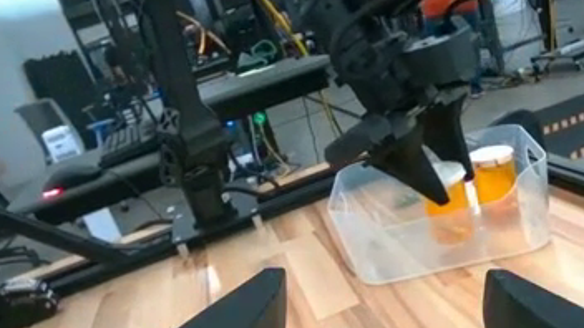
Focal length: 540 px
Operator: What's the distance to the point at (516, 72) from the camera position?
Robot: 430.4 cm
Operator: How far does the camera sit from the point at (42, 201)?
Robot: 114.7 cm
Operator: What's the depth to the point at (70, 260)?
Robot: 82.6 cm
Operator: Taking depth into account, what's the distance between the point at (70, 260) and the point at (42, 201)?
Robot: 37.4 cm
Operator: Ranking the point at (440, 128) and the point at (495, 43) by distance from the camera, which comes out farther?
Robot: the point at (495, 43)
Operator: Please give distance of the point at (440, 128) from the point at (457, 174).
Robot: 4.7 cm
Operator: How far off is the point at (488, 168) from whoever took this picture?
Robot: 50.4 cm
